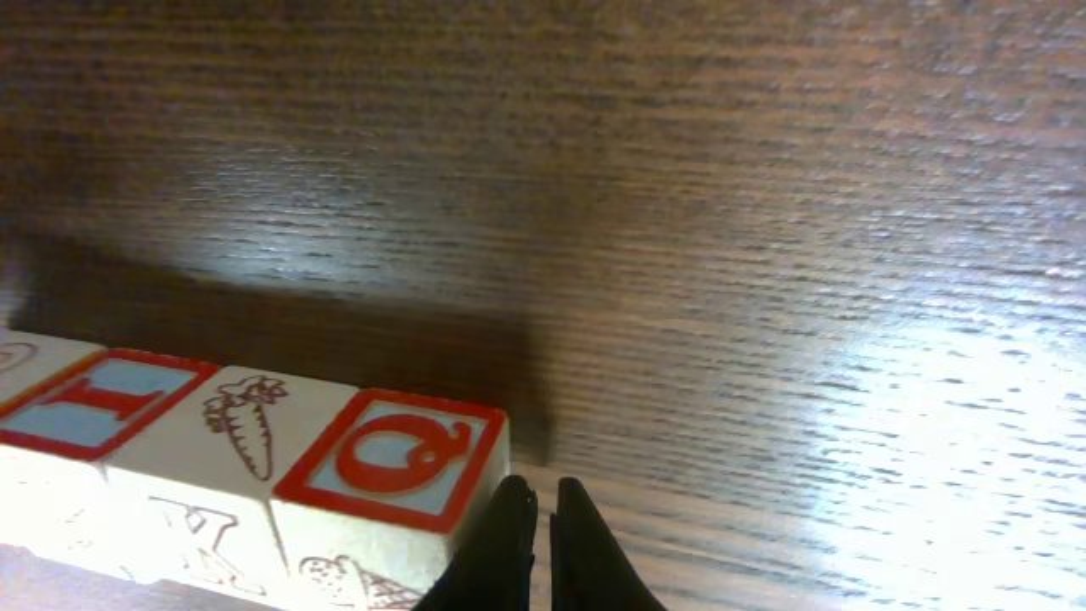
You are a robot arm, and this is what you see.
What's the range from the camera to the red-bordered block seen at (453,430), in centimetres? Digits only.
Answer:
9.4
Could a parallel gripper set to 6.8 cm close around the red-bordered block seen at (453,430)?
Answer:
yes
